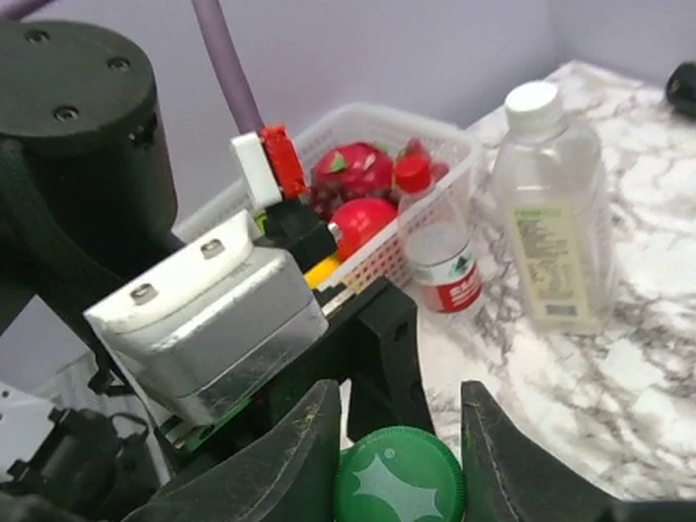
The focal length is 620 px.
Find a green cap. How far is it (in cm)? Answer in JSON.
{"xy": [400, 483], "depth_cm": 12.5}
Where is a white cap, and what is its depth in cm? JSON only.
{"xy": [533, 104], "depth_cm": 43.0}
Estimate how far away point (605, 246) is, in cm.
50.8
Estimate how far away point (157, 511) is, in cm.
7.4
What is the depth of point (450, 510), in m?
0.124
